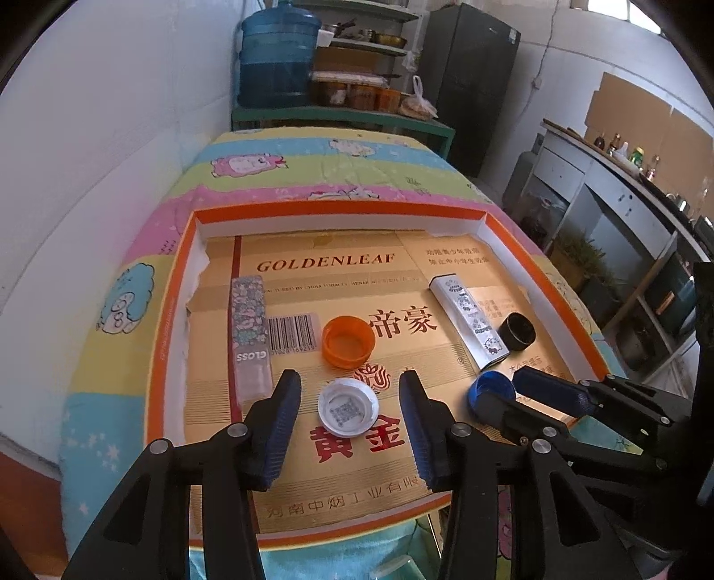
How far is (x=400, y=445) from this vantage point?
131 millimetres

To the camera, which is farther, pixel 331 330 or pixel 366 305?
pixel 366 305

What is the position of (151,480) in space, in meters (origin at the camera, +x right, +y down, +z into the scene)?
(-0.054, 0.047, 0.048)

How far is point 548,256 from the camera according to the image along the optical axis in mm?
1111

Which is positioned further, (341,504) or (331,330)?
(331,330)

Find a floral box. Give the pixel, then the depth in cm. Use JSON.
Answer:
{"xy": [249, 329], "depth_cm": 14.0}

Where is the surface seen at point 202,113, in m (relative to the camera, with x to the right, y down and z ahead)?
(-0.304, -0.392, 0.397)

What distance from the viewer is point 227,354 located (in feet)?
0.488

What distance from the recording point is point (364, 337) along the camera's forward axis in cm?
16.2

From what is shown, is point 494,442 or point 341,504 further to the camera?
point 341,504

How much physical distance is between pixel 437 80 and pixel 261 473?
215.6 cm

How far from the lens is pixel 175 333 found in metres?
0.139

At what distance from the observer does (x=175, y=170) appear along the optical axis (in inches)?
12.51

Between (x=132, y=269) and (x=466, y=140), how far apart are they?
2.254 meters

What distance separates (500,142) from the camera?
173.7 cm

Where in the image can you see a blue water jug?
[278,53]

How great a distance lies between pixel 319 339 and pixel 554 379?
0.146 m

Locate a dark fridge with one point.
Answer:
(468, 80)

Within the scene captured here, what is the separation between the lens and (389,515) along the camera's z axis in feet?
0.300

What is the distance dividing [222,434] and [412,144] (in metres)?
0.680

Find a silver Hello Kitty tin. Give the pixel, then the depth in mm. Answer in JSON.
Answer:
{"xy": [468, 323], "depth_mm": 178}

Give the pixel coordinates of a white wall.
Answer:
(89, 178)

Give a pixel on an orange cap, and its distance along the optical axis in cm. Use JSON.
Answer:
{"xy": [347, 341], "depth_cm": 16.5}
